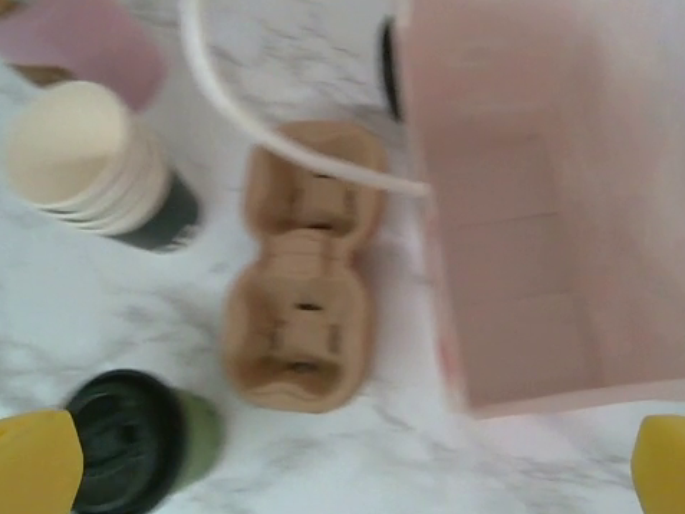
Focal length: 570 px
Operator: If the gripper slid straight sideways into the black lid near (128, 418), which side of the black lid, as the camera sees it, would not take the hit, right or left?
Robot: left
Operator: In image terms, which way, left or right, should the gripper shift to go from the brown pulp cup carrier over to the black lid?
Robot: left
